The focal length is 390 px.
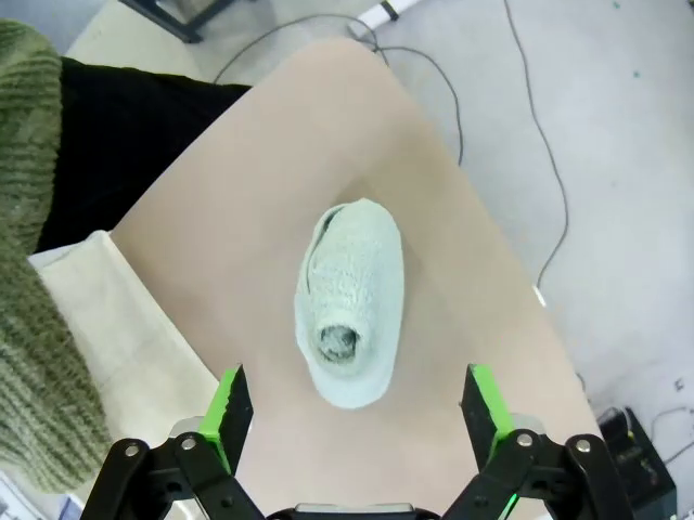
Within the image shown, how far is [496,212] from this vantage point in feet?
3.794

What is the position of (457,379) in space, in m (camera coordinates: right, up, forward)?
(0.103, -0.106, 0.355)

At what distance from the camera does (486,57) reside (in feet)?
3.333

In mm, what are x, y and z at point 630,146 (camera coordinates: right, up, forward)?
(918, 396, 1005)

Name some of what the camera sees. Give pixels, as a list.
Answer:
- pale grey-blue cone towel (349, 304)

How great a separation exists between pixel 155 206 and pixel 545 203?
112.7 centimetres

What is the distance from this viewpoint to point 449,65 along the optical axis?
3.433 feet

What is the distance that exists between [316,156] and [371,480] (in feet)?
1.176

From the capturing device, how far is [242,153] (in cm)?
31.6

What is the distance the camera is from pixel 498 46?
996mm

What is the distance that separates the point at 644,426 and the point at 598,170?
117.7cm

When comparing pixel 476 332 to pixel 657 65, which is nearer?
pixel 476 332

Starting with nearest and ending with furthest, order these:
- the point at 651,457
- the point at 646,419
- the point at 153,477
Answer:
the point at 153,477, the point at 651,457, the point at 646,419

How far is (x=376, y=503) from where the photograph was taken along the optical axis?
42.7cm

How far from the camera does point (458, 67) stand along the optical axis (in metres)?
1.043

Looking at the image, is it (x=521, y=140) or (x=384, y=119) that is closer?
(x=384, y=119)

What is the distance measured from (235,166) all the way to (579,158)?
1.132 metres

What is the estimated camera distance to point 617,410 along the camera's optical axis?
129.8 centimetres
